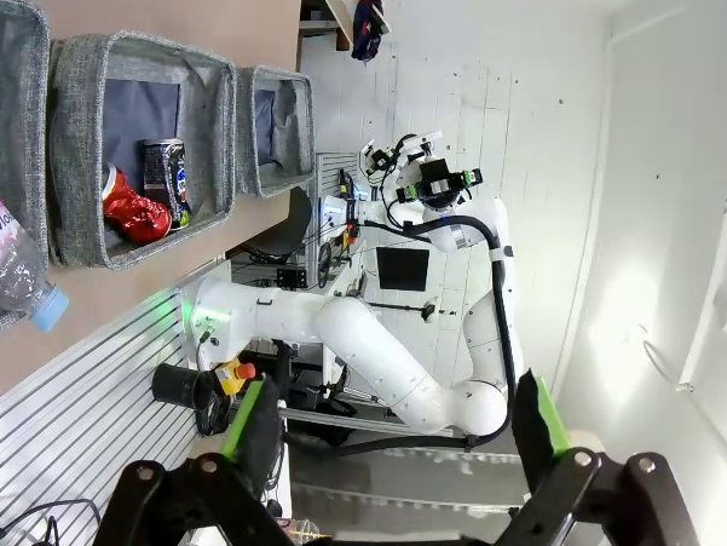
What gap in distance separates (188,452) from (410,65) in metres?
3.27

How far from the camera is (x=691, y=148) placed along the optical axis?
1.99m

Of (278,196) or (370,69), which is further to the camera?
(370,69)

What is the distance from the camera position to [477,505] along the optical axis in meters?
3.26

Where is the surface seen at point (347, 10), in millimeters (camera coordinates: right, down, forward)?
(-87, -1378, 2020)

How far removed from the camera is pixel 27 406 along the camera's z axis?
17.71 inches

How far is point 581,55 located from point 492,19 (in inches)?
31.89

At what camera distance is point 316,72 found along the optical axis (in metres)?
3.37

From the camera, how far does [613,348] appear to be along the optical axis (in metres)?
2.95

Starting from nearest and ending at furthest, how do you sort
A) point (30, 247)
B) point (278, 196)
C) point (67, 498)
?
point (30, 247)
point (67, 498)
point (278, 196)

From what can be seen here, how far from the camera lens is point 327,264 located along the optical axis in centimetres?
223.1

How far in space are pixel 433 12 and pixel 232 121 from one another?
328.9 cm

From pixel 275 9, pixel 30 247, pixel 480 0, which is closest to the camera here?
pixel 30 247

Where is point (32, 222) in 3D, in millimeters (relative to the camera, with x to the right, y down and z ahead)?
(-243, -37, 255)

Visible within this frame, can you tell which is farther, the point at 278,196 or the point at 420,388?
the point at 278,196

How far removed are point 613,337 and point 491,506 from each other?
5.686 feet

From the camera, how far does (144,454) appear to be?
0.75m

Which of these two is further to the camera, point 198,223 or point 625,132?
point 625,132

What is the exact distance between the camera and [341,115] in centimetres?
347.5

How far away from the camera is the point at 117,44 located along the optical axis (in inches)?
12.92

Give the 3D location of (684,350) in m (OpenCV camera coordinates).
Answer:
(1.849, 0.448, 2.029)

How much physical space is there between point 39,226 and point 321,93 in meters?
3.49

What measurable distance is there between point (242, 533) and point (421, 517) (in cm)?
365.8
